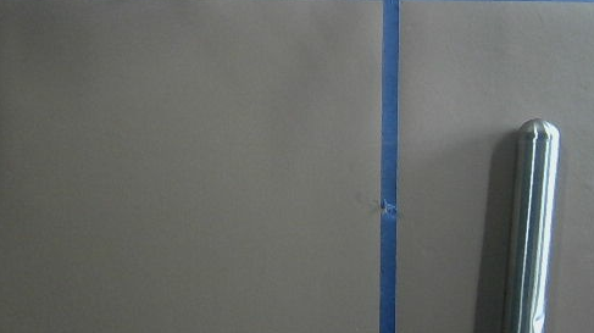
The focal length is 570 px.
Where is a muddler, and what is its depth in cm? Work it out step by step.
Position in the image: (528, 268)
Endpoints: (508, 265), (549, 269)
Size in pixels = √((549 − 508)² + (269 − 265)²) = 41 px
Real size ≈ 2.4 cm
Distance from the camera = focal length × real size / size in pixels = 570 × 2.4 / 41 = 33.4 cm
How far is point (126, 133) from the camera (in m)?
0.340
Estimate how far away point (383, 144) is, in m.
0.346
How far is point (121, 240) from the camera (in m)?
0.343
